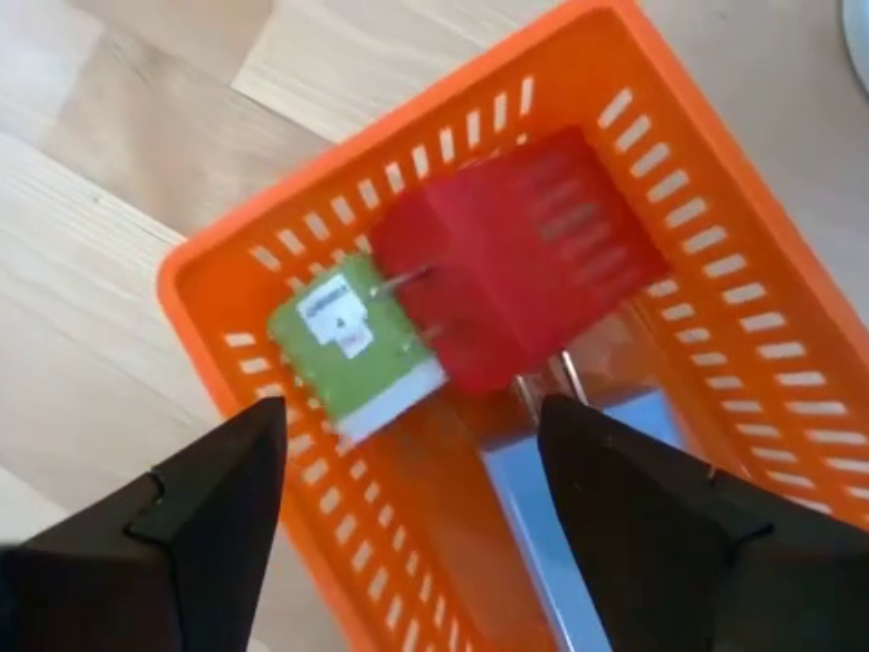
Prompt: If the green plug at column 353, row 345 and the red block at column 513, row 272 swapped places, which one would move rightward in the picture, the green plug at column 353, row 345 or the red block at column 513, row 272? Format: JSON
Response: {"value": "the green plug"}

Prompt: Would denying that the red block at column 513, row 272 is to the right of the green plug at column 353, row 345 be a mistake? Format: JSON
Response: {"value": "yes"}

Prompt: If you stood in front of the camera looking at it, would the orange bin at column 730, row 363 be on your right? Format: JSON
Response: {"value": "no"}

